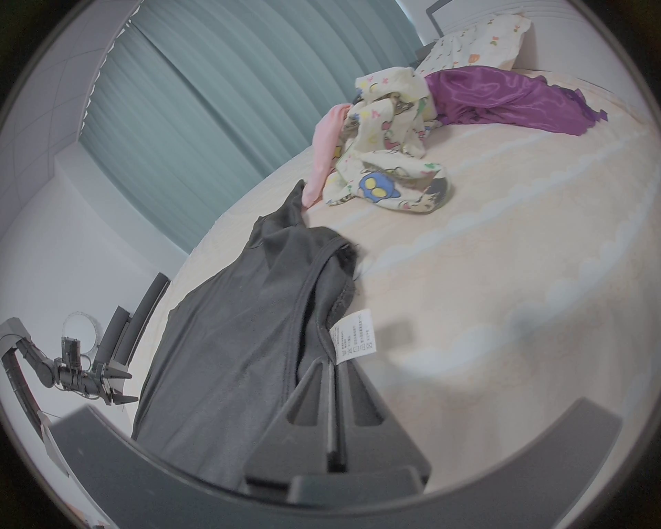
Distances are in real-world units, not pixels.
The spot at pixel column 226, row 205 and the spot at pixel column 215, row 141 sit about 63.9 centimeters from each other.
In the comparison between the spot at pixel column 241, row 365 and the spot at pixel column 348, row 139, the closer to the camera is the spot at pixel column 241, row 365.
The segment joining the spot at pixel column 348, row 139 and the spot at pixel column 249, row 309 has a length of 24.1 centimeters.
